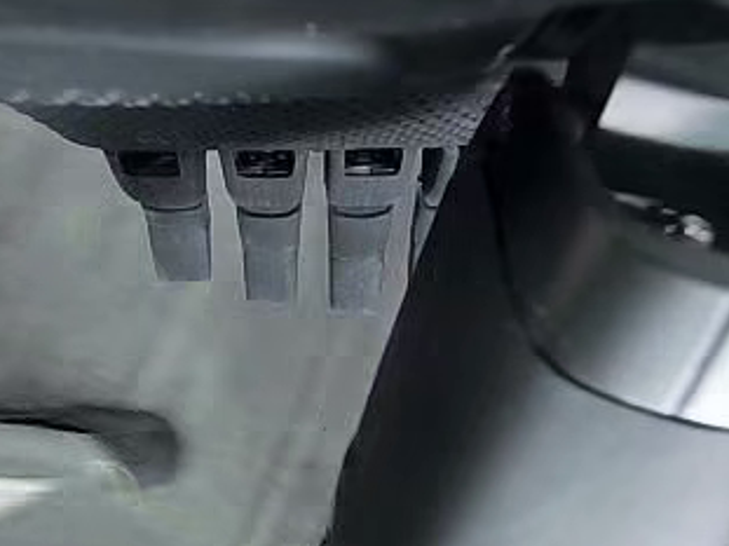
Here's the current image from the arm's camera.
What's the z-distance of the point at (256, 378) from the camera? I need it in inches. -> Around 23.7 in
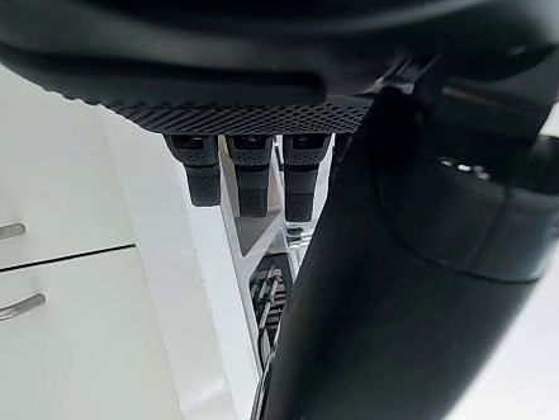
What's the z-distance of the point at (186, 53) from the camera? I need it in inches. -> Around 2.2 in
